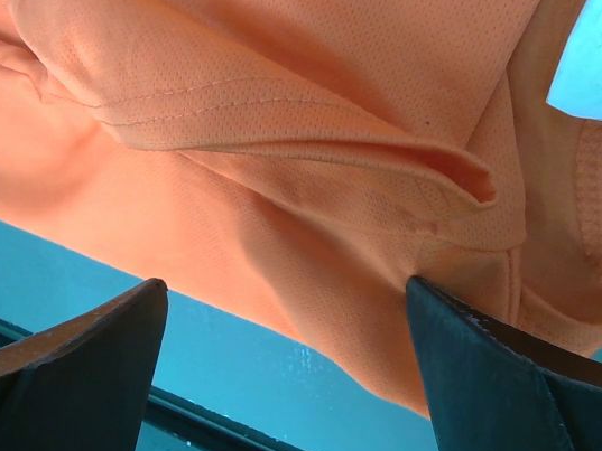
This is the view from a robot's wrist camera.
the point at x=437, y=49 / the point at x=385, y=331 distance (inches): 3
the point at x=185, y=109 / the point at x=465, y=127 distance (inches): 3
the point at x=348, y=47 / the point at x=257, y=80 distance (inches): 1
